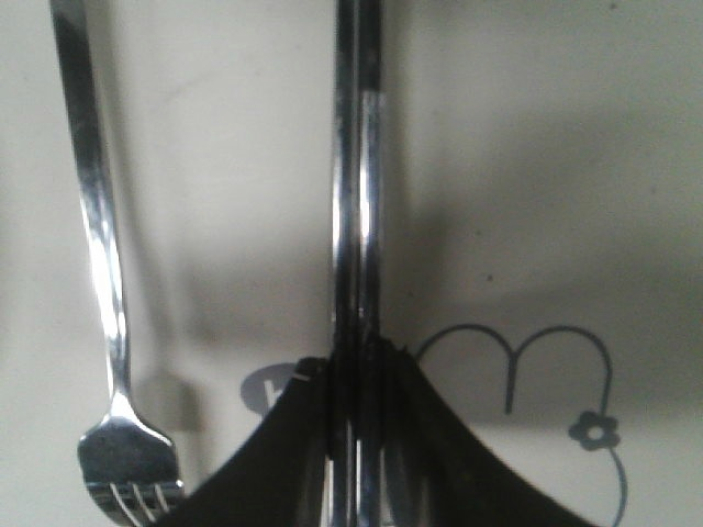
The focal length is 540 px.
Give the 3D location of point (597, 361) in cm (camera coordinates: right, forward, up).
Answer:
(5.9, 12.8, -2.6)

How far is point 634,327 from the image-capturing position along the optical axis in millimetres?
125

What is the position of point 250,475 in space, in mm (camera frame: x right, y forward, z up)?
(-13, 72, -30)

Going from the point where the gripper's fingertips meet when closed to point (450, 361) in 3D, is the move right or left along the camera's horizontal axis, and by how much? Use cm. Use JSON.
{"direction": "right", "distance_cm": 2.2}

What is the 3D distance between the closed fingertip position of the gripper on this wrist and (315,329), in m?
0.022

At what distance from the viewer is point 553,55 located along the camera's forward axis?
11.1cm

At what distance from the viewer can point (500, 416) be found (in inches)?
5.27

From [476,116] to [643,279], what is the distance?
0.053m

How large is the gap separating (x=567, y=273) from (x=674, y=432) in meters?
0.049

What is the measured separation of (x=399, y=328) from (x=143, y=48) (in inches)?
3.29

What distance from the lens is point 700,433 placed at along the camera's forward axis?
132 mm

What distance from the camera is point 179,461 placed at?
5.62 inches

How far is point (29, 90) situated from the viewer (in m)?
0.118

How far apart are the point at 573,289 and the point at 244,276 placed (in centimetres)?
7.6

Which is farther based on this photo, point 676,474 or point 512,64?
point 676,474

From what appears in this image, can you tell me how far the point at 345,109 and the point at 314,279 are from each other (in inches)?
1.55

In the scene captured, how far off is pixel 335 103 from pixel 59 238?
0.236ft

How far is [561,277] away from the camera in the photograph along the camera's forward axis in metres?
0.123

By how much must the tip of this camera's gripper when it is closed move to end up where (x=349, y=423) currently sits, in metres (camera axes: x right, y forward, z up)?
(-0.003, 0.005, -0.007)

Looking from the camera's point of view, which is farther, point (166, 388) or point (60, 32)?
point (166, 388)

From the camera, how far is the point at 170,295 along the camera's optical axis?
0.130 m

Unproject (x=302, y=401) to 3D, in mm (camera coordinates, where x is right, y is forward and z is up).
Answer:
(-8, 93, -26)

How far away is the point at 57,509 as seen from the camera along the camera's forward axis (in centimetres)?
15.0

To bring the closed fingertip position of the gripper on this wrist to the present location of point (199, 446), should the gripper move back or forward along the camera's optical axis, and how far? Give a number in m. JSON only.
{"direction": "forward", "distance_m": 0.025}
